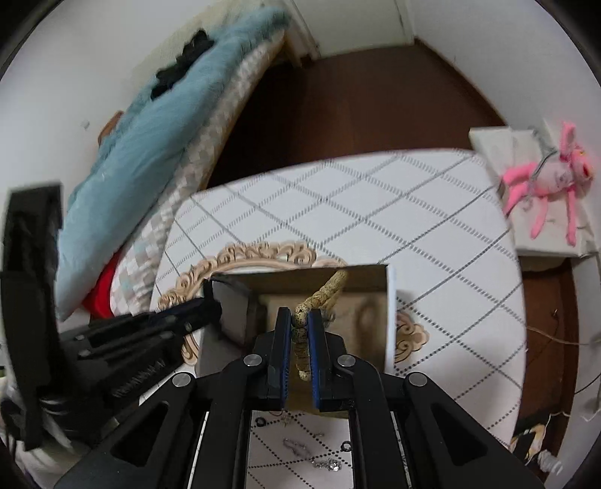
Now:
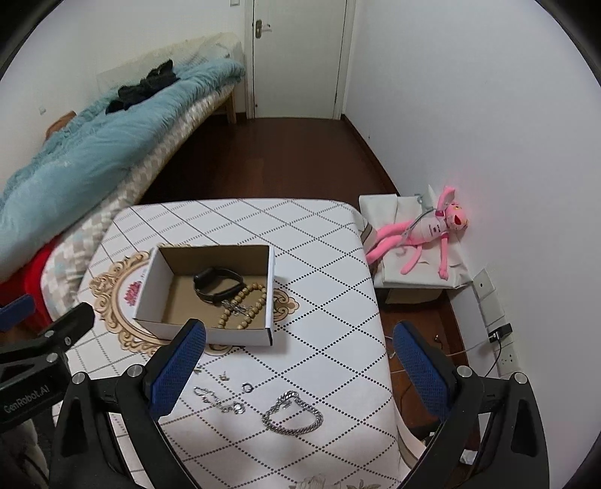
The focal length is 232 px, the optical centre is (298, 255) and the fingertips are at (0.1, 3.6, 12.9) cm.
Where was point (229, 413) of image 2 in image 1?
[322, 469]
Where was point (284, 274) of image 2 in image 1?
[408, 286]
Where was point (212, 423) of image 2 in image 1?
[302, 475]
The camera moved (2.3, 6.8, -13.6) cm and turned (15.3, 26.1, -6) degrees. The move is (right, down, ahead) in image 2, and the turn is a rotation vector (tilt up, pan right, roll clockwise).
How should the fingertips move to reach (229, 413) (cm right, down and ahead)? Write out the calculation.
In image 1: (322, 469)
Lens distortion: too large to triangulate
Depth ≈ 23.0 cm
Right of the camera ≈ -8.6 cm
Down from the camera ≈ 19.5 cm
Offset = (right, down, depth) - fingertips = (-8.6, 19.5, 23.0) - (0.1, 3.6, 12.9) = (-8.7, 15.9, 10.1) cm
If I closed now, would that point be between the fingertips? no
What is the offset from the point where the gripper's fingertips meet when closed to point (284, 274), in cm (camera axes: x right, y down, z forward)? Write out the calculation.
In image 1: (408, 286)
Lens distortion: small
Corrected for the turn = (408, 286) rotated by (-15.3, -26.1, 6) degrees = (291, 353)
Shift in y = 353 - 274 = 79 px
Pixels from centre = 353 - 255 = 98 px
Depth = (focal length × move down - pixels from centre × move ahead) / shift = (232 × 6.8 - 98 × (-13.6)) / 79 = (1577.6 - (-1332.8)) / 79 = 2910.4 / 79 = 36.8 cm
Right of the camera = (x - centre x) × depth / focal length = (284 - 298) × 36.8 / 232 = -2.2 cm
Down from the camera = (y - centre y) × depth / focal length = (274 - 255) × 36.8 / 232 = 3.0 cm
Offset = (right, down, depth) - fingertips = (-2.2, 3.0, 36.8) - (0.1, 3.6, 12.9) = (-2.3, -0.6, 23.9) cm
If I closed now, would that point be between the fingertips? no
